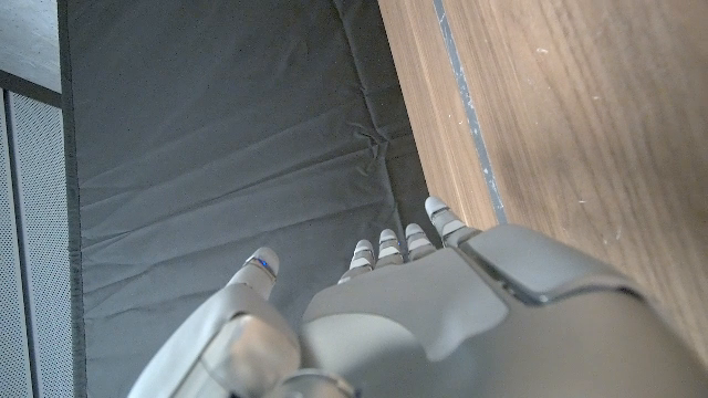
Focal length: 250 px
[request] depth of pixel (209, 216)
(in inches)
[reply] About 21.4 in
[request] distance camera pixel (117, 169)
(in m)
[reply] About 0.599 m
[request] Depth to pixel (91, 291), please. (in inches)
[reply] About 22.2 in
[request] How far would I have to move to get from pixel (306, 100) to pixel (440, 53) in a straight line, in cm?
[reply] About 33.0 cm
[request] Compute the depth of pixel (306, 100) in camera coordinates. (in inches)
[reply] About 21.3 in
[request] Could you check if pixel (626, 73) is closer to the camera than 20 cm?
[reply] Yes
